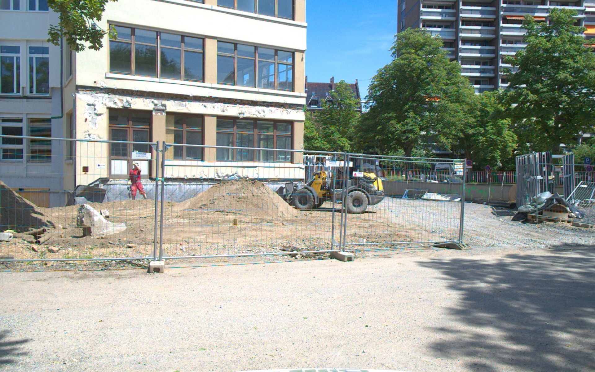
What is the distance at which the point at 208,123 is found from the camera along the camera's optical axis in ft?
93.4

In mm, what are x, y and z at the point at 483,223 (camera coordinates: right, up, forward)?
(6367, -1368, 17610)

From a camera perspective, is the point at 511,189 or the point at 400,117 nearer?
the point at 511,189

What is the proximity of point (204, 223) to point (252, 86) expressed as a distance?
22941 mm

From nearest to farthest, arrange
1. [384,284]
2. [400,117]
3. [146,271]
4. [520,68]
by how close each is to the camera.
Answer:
[384,284] < [146,271] < [520,68] < [400,117]

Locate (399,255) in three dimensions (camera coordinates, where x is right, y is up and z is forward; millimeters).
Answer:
(1997, -1421, 10305)

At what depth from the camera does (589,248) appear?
38.8 ft

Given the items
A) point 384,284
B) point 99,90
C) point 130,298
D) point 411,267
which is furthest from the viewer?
point 99,90

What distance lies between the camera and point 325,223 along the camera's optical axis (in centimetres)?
1695

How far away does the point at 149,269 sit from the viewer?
8.27 m

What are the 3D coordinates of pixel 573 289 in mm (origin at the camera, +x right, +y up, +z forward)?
(3962, -1477, 7318)

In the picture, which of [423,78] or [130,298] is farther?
[423,78]

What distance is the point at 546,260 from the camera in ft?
32.8

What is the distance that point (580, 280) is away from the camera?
795 cm

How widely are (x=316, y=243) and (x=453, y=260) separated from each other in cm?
336

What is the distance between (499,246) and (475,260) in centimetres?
284

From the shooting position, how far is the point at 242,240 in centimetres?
1181

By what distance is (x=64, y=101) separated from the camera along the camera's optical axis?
29.8m

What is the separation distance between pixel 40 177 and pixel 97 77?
8765 millimetres

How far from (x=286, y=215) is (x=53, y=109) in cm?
1906

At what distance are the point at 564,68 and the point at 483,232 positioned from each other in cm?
1992

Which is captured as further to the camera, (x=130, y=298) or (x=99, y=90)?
(x=99, y=90)

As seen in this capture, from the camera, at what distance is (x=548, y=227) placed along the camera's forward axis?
642 inches
